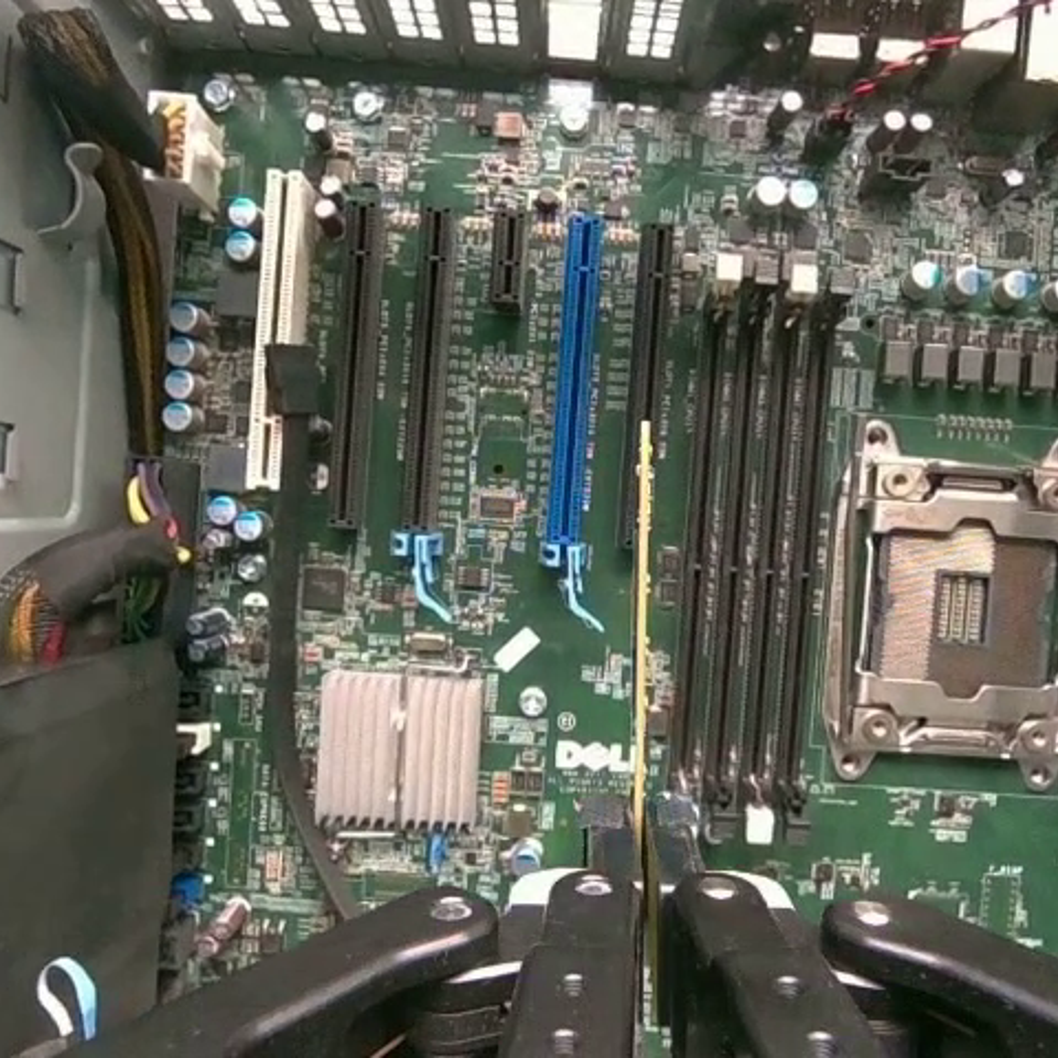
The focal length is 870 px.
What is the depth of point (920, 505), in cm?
24.3
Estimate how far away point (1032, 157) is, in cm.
24.7
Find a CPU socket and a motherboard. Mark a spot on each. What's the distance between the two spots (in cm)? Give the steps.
CPU socket: at (962, 560), depth ≈ 24.6 cm
Motherboard: at (942, 671), depth ≈ 24.6 cm
Gap across the image ≈ 3.2 cm
Depth gap = 24.6 - 24.6 = 0.0 cm
Total distance = sqrt(gap across the image^2 + depth gap^2) = sqrt(3.2^2 + 0.0^2) = 3.2 cm
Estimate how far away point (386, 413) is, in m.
0.245
